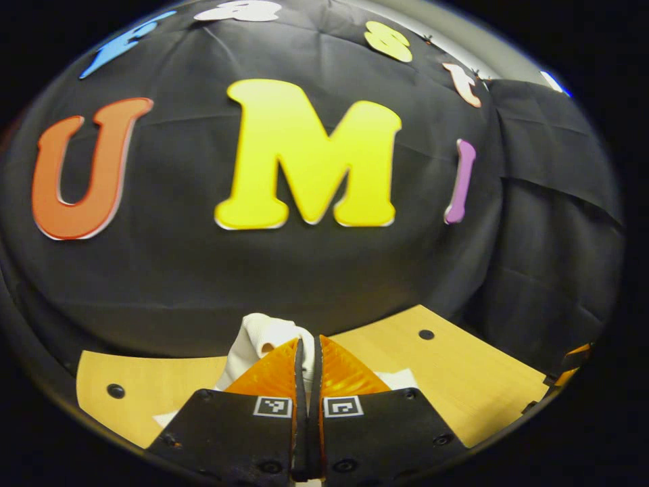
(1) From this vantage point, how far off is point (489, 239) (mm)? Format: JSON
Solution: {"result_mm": 666}
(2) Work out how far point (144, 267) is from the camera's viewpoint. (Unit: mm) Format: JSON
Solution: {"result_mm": 267}
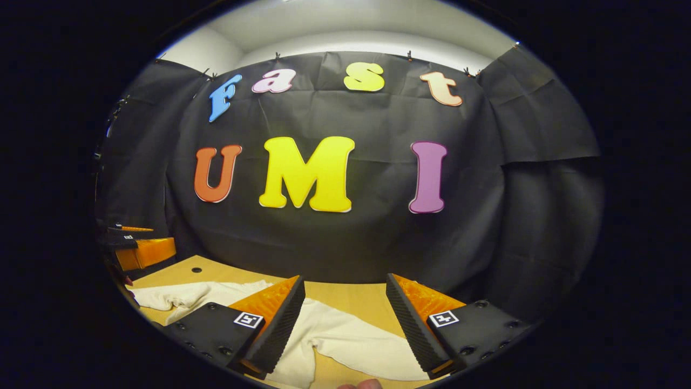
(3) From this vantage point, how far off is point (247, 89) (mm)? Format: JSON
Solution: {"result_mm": 689}
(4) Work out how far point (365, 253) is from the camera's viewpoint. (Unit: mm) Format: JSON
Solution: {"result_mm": 654}
